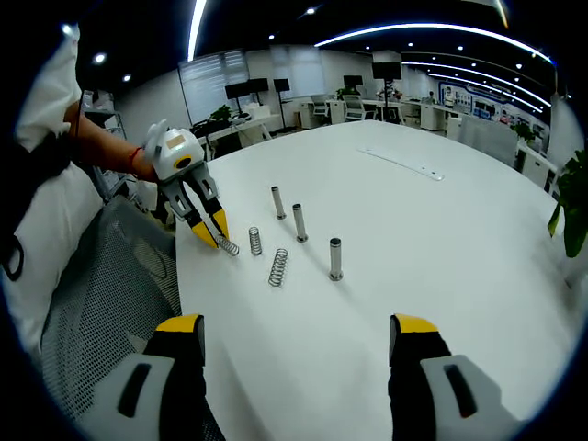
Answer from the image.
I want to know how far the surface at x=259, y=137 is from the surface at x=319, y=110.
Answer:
2.046 metres.
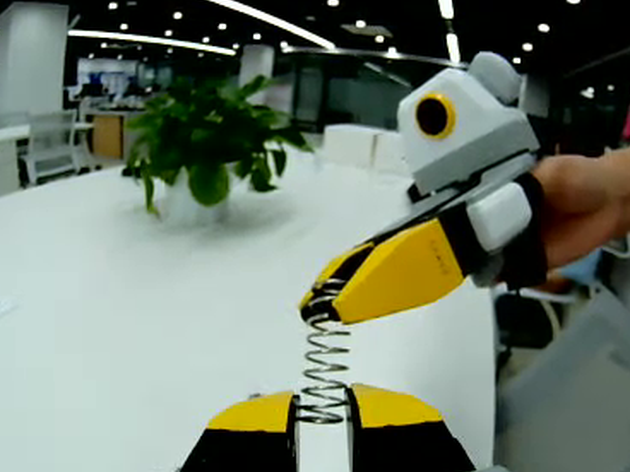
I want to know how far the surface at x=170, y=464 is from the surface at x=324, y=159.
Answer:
1.416 metres.
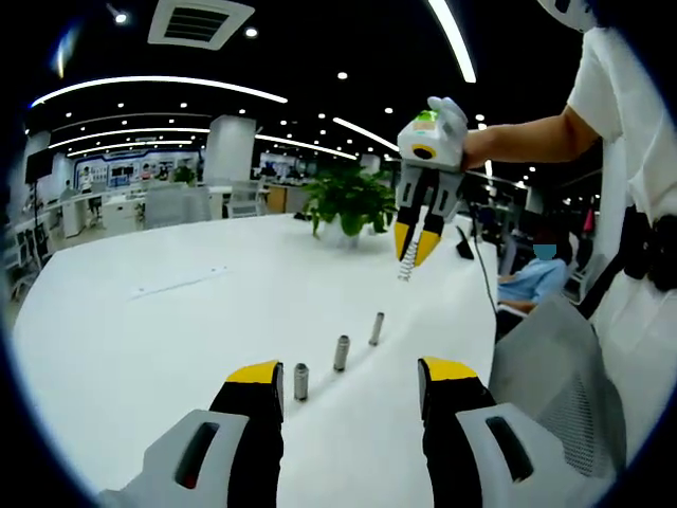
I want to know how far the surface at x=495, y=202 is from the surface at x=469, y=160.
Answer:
5.420 metres.
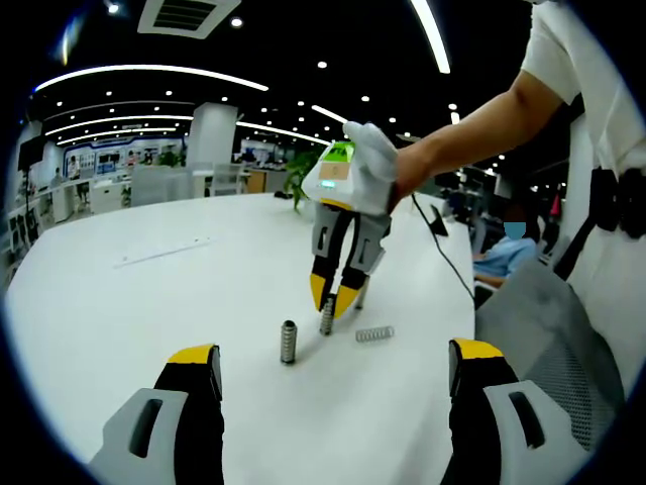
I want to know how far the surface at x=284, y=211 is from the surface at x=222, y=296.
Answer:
0.619 metres.
